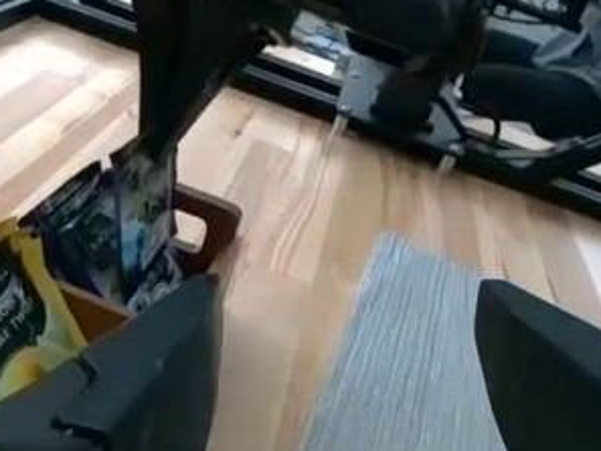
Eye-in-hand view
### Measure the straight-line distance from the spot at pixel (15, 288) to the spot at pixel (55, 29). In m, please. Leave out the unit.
0.45

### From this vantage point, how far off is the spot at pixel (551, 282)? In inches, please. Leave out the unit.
20

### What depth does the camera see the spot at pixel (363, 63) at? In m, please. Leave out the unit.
0.72

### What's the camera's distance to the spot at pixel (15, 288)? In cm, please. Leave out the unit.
24

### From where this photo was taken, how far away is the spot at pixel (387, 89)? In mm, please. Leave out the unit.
629

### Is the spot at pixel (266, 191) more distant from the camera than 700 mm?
No.

